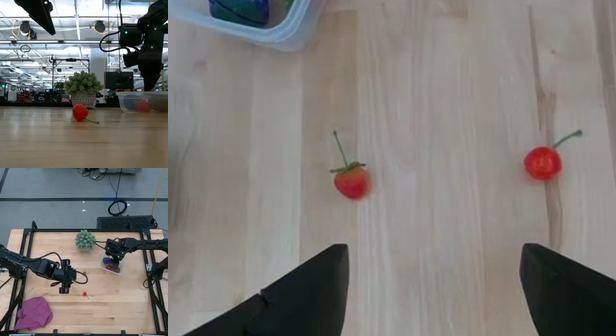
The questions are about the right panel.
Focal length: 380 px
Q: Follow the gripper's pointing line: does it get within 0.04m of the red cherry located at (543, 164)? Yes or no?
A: no
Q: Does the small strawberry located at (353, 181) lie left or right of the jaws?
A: left
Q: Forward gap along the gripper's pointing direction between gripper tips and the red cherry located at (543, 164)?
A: 0.156m
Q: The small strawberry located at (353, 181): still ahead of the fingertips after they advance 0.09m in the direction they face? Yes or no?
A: yes
